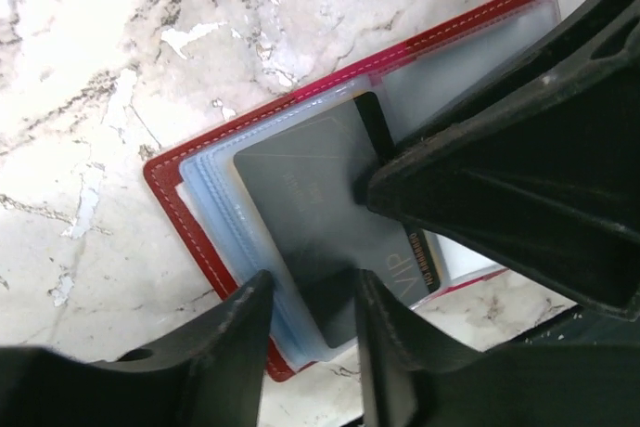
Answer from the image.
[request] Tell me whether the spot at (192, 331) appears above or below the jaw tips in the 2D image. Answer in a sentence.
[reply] The spot at (192, 331) appears below the jaw tips in the 2D image.
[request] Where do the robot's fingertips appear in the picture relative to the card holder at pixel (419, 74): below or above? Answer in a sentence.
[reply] The robot's fingertips appear below the card holder at pixel (419, 74) in the picture.
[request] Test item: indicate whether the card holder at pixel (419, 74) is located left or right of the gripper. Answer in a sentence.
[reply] The lateral correction needed for the card holder at pixel (419, 74) is to the right.
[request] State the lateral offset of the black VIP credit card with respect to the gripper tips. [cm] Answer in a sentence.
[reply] Lining my fingers up with the black VIP credit card takes a sideways move of 0.4 centimetres left.
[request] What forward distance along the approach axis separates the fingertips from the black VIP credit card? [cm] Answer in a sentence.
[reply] The fingertips would come level with the black VIP credit card after a forward move of 2.5 centimetres.
